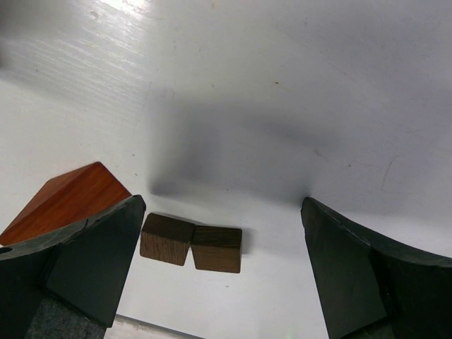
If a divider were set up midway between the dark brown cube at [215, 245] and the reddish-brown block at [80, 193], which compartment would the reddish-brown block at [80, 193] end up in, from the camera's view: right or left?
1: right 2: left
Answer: 2: left
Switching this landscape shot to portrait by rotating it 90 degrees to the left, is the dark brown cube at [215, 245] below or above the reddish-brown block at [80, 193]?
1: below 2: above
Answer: 2: above
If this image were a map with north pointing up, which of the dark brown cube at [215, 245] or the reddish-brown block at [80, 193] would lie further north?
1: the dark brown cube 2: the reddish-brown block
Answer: 2: the reddish-brown block
